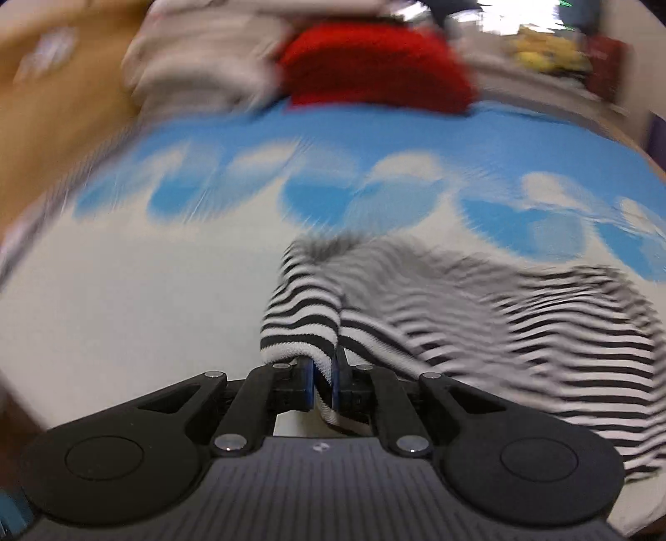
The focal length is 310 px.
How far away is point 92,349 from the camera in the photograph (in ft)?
1.10

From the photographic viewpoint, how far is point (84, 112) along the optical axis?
70.7 cm

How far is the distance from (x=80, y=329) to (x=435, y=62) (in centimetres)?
97.6

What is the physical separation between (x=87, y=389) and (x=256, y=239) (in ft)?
1.07

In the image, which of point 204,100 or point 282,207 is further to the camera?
point 204,100

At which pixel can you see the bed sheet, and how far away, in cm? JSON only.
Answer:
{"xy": [124, 316], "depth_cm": 36.9}

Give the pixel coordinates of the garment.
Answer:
(478,316)

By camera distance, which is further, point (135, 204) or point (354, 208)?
point (135, 204)

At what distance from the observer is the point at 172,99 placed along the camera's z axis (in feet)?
2.76

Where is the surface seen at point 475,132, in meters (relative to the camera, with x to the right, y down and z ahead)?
(0.399, -0.385, 0.687)

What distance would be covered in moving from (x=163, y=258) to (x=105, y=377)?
0.21 m

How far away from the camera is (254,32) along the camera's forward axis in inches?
27.61

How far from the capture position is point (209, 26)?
0.69 meters

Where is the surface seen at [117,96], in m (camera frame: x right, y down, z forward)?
(-0.762, -0.666, 0.799)

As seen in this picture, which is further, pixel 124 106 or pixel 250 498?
pixel 124 106

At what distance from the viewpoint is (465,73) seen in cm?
68.3

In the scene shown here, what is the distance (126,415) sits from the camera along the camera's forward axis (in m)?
0.06

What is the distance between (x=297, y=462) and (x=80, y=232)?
0.75m

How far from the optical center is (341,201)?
1.642ft
